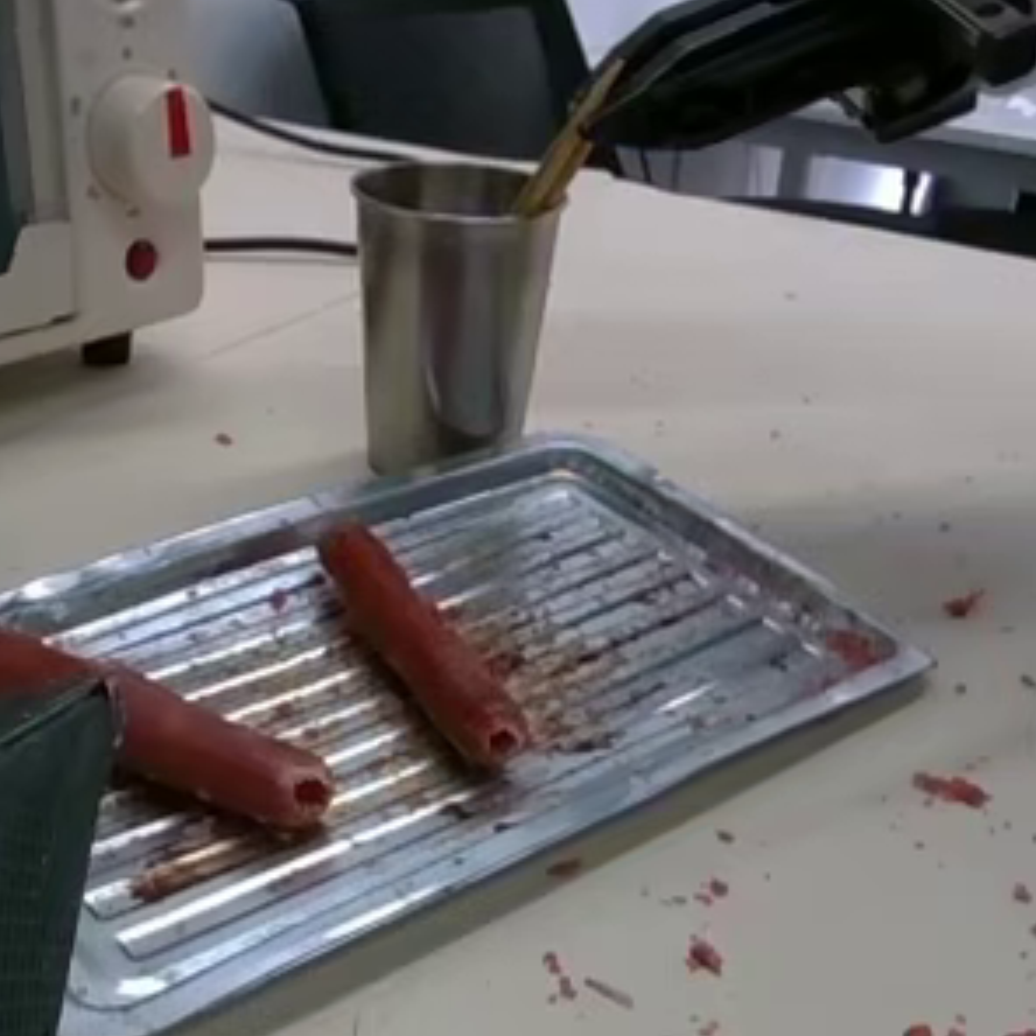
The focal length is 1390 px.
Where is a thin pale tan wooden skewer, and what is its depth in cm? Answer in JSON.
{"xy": [547, 187], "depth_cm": 37.3}
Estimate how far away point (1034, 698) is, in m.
0.323
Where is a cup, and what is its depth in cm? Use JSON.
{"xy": [456, 274], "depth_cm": 38.5}
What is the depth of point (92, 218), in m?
0.412
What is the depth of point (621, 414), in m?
0.474
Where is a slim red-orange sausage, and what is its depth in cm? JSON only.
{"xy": [183, 747], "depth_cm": 26.3}
